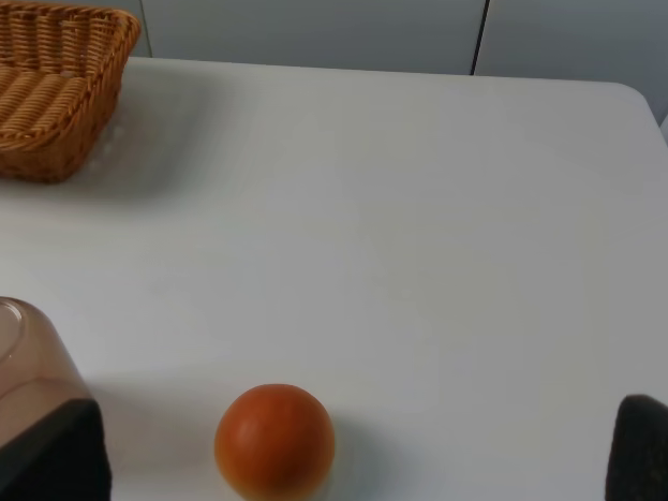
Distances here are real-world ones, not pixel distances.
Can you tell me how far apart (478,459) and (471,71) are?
0.49 metres

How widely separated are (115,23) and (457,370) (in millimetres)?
429

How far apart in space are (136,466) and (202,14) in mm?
515

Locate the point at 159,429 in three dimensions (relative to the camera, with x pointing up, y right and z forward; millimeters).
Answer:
(-109, -106, 393)

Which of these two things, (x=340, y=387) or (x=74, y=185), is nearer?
(x=340, y=387)

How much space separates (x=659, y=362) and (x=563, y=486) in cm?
12.3

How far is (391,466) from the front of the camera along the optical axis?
383 mm

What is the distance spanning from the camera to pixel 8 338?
0.32 meters

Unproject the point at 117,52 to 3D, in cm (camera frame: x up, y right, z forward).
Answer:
(16.6, -18.1, 54.7)

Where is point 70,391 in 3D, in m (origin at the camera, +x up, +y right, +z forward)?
(-0.076, -0.143, 0.352)

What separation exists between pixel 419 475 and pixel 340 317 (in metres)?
0.12

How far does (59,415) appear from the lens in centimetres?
10.7

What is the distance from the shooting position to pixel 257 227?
0.51 metres

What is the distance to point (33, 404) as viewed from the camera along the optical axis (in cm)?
33.0

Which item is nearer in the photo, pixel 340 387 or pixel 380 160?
pixel 340 387

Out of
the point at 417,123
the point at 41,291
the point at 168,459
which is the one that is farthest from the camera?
the point at 417,123

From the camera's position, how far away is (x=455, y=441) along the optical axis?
0.40m

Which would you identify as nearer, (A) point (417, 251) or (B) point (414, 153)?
(A) point (417, 251)

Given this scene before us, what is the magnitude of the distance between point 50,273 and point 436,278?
0.28 meters

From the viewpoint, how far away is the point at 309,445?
0.33 metres

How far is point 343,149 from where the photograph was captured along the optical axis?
22.80 inches

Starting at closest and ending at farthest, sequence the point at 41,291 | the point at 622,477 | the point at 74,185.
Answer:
1. the point at 622,477
2. the point at 41,291
3. the point at 74,185

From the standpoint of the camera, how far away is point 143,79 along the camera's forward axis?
25.09 inches
